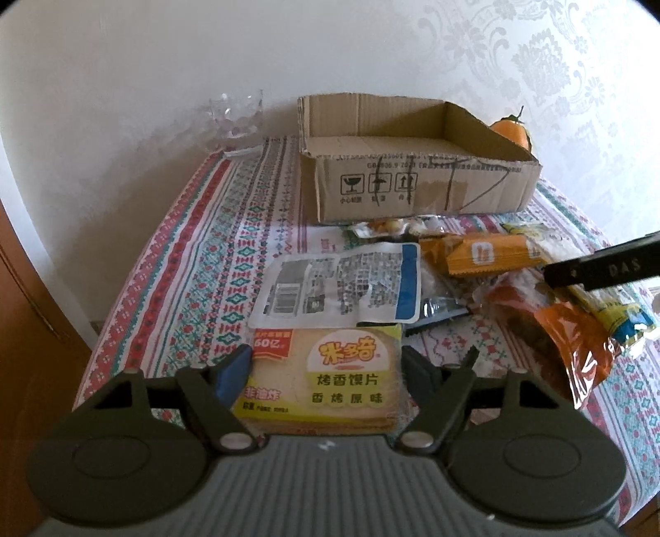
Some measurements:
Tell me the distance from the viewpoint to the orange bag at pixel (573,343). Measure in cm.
14.9 centimeters
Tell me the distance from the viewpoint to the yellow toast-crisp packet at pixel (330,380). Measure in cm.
13.4 centimeters
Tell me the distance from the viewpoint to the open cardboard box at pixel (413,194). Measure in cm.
26.6 centimeters
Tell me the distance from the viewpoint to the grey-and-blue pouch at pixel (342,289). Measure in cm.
20.3 centimeters
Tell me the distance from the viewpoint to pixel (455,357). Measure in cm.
17.8 centimeters
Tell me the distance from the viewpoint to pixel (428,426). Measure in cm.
6.3 centimeters
